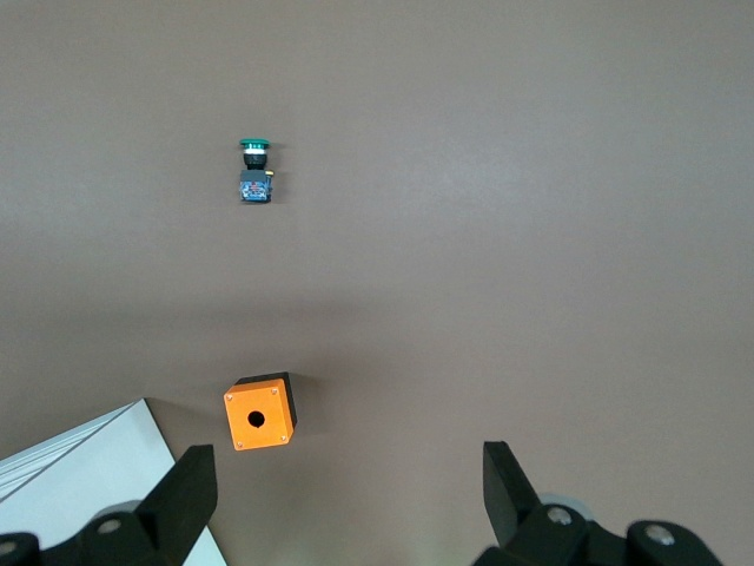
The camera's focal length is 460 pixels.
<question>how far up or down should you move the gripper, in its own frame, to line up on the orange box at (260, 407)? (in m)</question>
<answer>You'd move 0.143 m down.</answer>
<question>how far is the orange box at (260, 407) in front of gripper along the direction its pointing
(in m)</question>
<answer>About 0.402 m along the axis.</answer>
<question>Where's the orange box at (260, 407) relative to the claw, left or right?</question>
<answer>I'm going with left.</answer>
